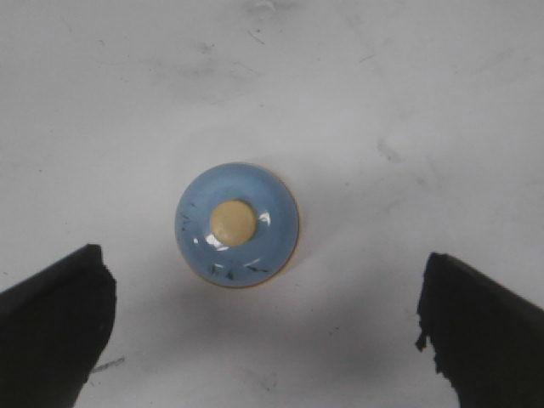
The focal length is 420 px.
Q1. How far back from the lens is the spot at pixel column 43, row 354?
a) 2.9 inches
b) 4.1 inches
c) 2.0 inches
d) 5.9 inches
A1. a

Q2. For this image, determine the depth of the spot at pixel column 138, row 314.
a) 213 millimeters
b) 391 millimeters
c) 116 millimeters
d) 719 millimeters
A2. a

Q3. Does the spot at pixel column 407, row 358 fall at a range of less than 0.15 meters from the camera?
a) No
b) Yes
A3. a

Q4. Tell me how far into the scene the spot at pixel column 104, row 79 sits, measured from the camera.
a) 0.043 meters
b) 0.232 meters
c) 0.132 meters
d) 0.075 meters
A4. b

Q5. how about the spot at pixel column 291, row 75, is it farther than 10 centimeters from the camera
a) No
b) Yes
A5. b

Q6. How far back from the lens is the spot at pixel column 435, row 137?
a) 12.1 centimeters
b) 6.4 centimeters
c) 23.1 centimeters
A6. c

